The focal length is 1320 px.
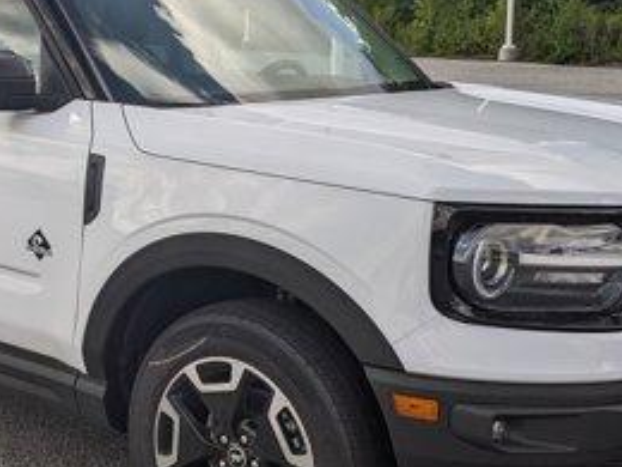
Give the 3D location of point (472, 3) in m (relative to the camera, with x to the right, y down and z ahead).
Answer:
(5.27, -7.55, 44.28)

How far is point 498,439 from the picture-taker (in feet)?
9.71

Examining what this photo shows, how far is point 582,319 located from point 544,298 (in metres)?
0.10

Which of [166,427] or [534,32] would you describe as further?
[534,32]

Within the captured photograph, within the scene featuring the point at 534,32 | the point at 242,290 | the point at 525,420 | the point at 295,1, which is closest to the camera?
the point at 525,420

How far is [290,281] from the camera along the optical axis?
10.5 feet

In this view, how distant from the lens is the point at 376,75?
4.45 meters

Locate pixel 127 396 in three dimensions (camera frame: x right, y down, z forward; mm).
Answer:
(-521, 464, 3731)

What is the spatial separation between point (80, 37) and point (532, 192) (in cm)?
147

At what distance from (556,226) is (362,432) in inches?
25.9

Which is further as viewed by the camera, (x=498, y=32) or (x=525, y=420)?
(x=498, y=32)

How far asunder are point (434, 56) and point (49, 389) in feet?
126

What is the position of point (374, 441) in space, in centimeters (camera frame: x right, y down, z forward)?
(15, 50, 316)

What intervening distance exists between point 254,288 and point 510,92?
1.61 m

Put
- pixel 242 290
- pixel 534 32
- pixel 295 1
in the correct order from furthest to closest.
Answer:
pixel 534 32 → pixel 295 1 → pixel 242 290

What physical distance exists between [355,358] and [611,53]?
34.3 metres

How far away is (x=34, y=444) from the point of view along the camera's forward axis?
15.1 ft

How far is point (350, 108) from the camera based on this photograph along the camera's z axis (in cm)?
373

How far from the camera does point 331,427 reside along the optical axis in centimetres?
313

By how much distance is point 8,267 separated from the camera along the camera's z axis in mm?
3832

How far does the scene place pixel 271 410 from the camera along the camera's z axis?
3.26 meters

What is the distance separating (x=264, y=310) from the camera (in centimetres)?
331

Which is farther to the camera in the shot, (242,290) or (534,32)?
(534,32)
